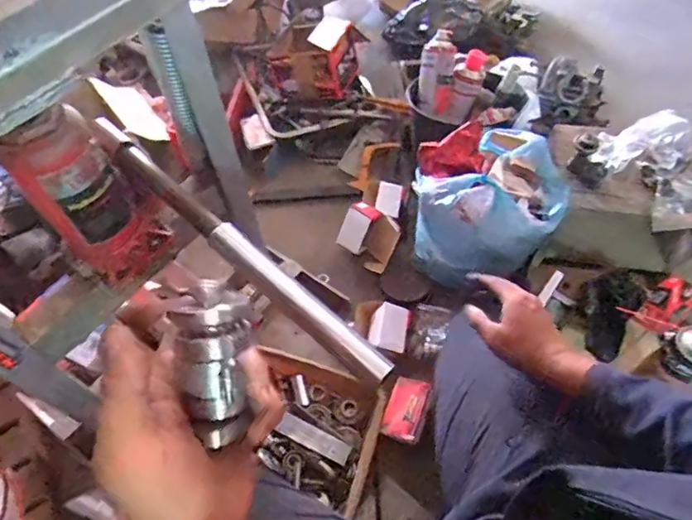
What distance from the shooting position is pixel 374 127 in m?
1.240

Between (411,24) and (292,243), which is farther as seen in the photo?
(411,24)

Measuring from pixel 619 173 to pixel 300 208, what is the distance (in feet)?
2.190

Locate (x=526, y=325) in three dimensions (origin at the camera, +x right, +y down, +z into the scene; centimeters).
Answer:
(20.9, 7.6, 58.8)

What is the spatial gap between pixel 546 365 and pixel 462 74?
70.6cm

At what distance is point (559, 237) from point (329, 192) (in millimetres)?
520

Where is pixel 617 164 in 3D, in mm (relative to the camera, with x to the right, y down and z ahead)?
(475, -168, 894)

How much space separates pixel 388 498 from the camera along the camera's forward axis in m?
0.835

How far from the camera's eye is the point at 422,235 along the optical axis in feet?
2.974

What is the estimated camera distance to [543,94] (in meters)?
1.061

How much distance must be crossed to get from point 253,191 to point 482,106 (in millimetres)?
548

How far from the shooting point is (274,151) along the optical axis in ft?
3.971

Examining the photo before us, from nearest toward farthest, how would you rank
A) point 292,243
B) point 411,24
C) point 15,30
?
point 15,30 < point 292,243 < point 411,24

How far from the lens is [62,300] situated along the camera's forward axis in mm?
530

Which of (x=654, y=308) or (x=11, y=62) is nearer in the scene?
(x=11, y=62)

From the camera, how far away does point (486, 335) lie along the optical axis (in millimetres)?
617

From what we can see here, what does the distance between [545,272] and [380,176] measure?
1.337 ft

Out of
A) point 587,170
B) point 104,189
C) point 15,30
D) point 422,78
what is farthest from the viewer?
point 422,78

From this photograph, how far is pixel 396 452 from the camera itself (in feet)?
2.813

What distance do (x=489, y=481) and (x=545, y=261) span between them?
1.933ft

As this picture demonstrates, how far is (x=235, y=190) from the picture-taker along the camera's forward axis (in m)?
1.194

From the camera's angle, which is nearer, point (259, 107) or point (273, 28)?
point (259, 107)

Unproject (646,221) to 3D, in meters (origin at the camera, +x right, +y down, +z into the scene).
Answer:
(0.527, -0.068, 0.895)
